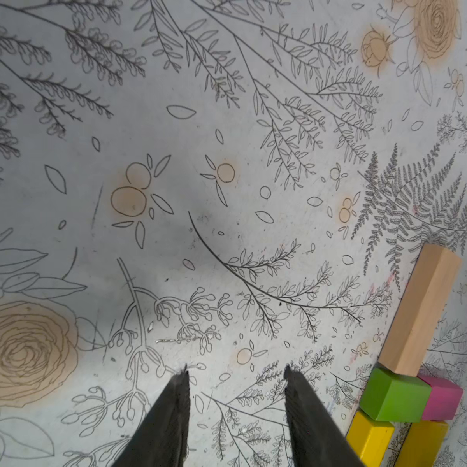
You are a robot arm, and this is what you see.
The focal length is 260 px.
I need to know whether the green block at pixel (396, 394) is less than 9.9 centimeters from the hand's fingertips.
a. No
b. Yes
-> a. No
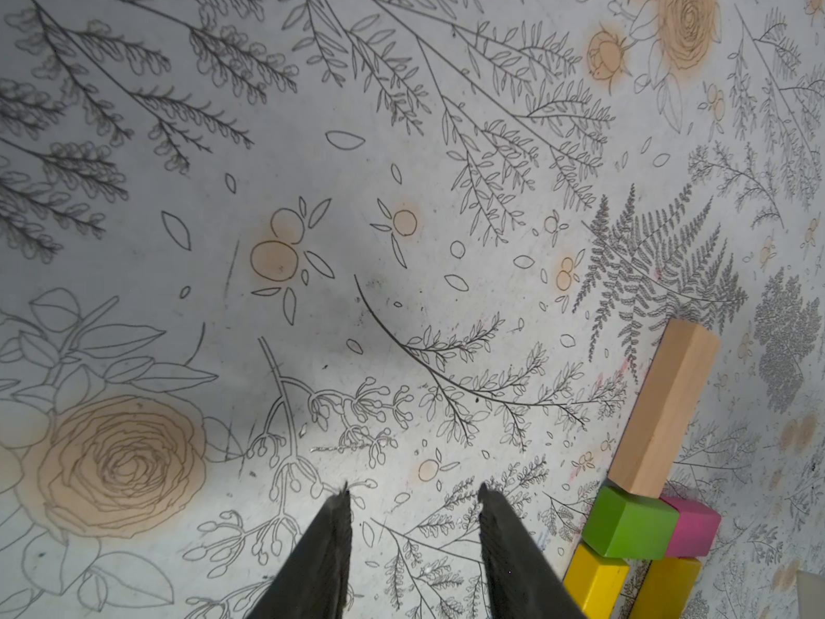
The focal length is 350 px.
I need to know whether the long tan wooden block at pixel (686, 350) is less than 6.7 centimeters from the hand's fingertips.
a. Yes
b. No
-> b. No
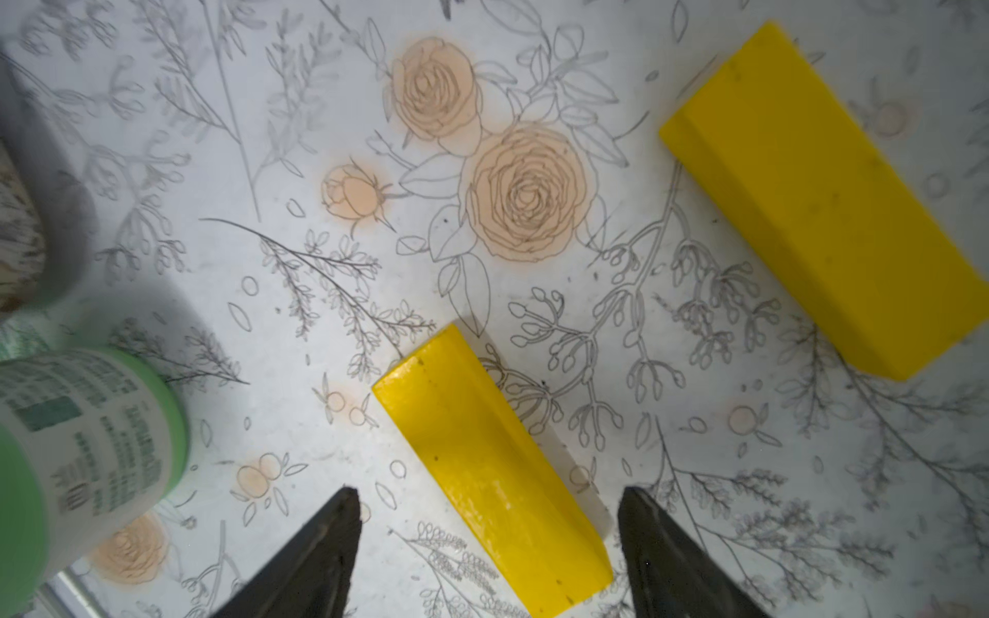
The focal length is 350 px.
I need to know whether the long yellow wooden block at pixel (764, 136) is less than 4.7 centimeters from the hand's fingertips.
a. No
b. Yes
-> a. No
